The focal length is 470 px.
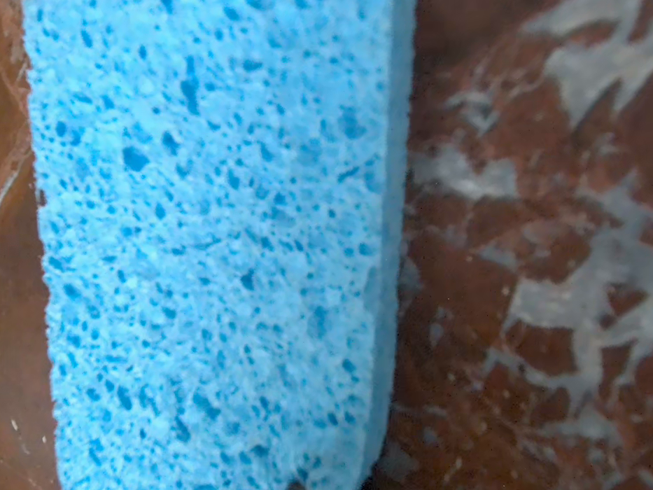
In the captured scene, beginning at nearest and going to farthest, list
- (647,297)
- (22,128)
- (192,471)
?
(647,297) → (192,471) → (22,128)

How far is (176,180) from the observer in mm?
84

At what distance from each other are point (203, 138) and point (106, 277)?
0.116 feet

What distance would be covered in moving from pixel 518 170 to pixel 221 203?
50mm

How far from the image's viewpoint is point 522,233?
7.9cm

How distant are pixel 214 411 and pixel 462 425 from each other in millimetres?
46

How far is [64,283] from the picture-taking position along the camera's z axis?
9.8 centimetres

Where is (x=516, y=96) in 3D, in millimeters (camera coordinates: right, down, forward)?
(30, -22, 75)

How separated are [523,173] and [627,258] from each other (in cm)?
1.9

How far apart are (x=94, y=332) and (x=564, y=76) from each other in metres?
0.10

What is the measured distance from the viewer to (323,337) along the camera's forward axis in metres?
0.08

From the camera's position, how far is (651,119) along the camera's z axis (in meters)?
0.07

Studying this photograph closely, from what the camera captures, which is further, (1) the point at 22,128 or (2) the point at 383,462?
(1) the point at 22,128

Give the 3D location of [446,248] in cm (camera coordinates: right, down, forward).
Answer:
(2.1, 0.1, 8.4)

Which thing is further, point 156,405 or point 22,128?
point 22,128

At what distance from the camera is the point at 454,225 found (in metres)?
0.08

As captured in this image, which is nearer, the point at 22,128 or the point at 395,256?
the point at 395,256

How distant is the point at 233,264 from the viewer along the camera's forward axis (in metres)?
0.08

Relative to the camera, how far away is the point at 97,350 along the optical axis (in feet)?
0.32

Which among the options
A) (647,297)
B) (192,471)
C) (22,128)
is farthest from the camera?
(22,128)

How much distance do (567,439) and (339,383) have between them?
3.9cm

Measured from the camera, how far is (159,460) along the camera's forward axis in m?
0.10

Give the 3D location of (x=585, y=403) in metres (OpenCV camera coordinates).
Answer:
(0.042, 0.024, 0.079)
